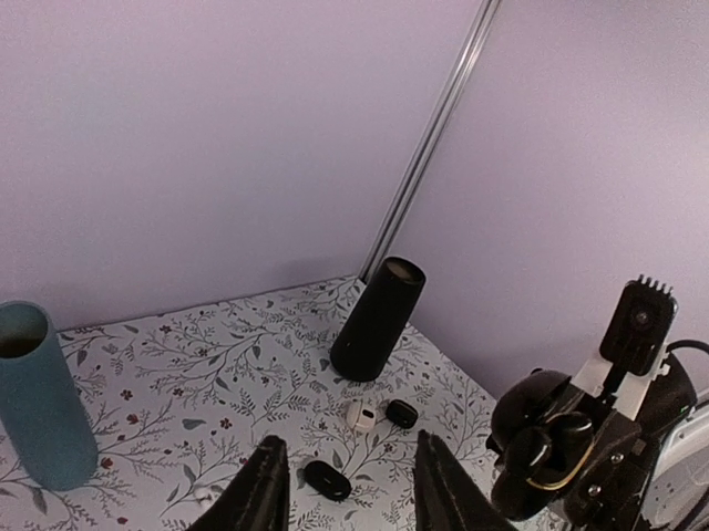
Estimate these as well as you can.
> How far away from the viewer does pixel 369,238 sit?
89.3 centimeters
> Find out if pixel 384,166 is farther than 100 centimeters from the camera
Return a boolean.
False
> How far from pixel 359,510 is pixel 527,445?
41.2 centimeters
> does pixel 536,136 sit closer to the lens than pixel 306,79 does
Return a boolean.
False
> How far does the camera sit from pixel 359,510?
41.5 centimeters
> I want to know how far pixel 527,445 is from the camera.
10.2 centimeters
> What depth does the camera see pixel 490,125 at?
71.8 centimeters
